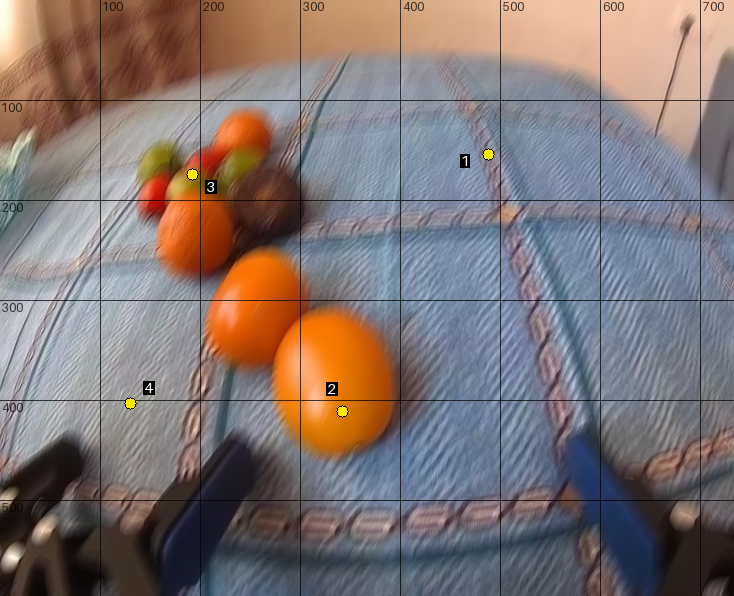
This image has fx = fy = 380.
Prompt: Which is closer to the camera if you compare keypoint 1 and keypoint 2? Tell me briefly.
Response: Keypoint 2 is closest.

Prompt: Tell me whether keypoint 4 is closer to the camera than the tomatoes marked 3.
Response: Yes.

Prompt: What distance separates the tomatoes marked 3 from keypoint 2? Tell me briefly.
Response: approx 16.4 cm

